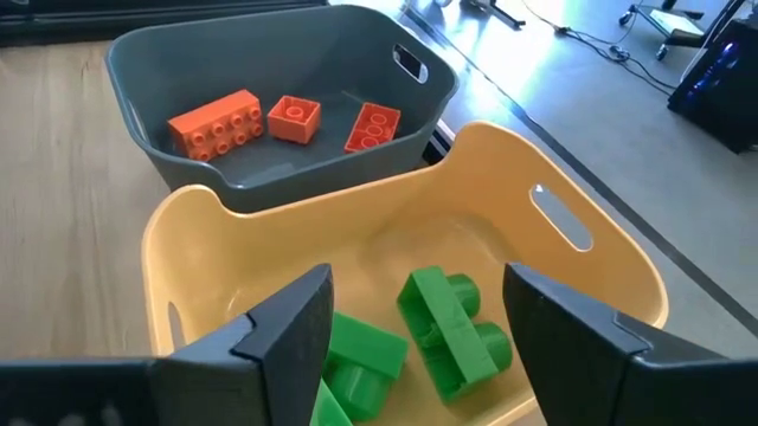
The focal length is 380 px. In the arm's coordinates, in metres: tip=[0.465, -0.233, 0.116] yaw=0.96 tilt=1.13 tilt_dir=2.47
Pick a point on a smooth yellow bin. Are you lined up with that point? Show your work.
Smooth yellow bin: pixel (509, 237)
Going straight down, the gripper lands at: (383, 395)
Gap right in the image ~ 0.082 m
Gap up in the image ~ 0.100 m
Image right, in the arm's axes = (cos(yaw), sin(yaw)) = (cos(0.96), sin(0.96)) = (0.574, 0.819)
Image up, in the arm's axes = (-sin(yaw), cos(yaw)) = (-0.819, 0.574)
Move = gap right * image right + gap up * image up = 0.082 * (0.574, 0.819) + 0.100 * (-0.819, 0.574) = (-0.035, 0.125) m
Target = tip + move = (0.465, -0.233) + (-0.035, 0.125) = (0.430, -0.108) m
Distance to move = sqrt((-0.035)**2 + 0.125**2) = 0.130 m
Lined up (within 0.02 m)? 0.130 >= 0.02, so no
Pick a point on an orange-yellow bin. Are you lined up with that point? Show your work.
Orange-yellow bin: pixel (569, 255)
Going straight down, the gripper lands at: (383, 395)
Gap right in the image ~ 0.100 m
Gap up in the image ~ 0.069 m
Image right, in the arm's axes = (cos(yaw), sin(yaw)) = (cos(0.96), sin(0.96)) = (0.574, 0.819)
Image up, in the arm's axes = (-sin(yaw), cos(yaw)) = (-0.819, 0.574)
Move = gap right * image right + gap up * image up = 0.100 * (0.574, 0.819) + 0.069 * (-0.819, 0.574) = (0.001, 0.122) m
Target = tip + move = (0.465, -0.233) + (0.001, 0.122) = (0.466, -0.111) m
Distance to move = sqrt(0.001**2 + 0.122**2) = 0.122 m
Lined up (within 0.02 m)? 0.122 >= 0.02, so no
